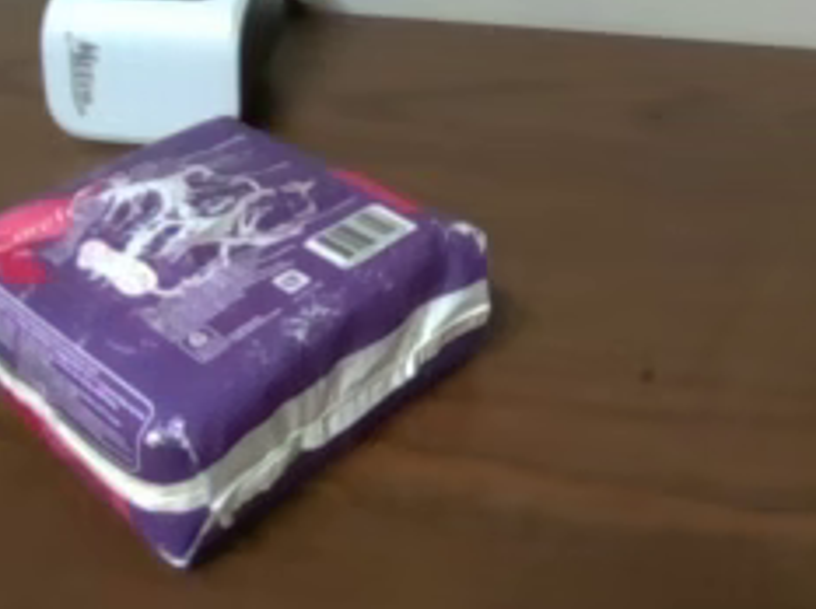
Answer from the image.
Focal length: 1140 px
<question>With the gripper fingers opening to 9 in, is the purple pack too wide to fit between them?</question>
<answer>No.</answer>
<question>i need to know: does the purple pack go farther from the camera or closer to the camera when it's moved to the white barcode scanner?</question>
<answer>Farther.</answer>
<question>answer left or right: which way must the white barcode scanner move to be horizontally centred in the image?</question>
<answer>Right.</answer>
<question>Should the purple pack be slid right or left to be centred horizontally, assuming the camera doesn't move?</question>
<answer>Right.</answer>
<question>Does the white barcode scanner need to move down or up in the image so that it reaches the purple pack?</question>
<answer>Down.</answer>
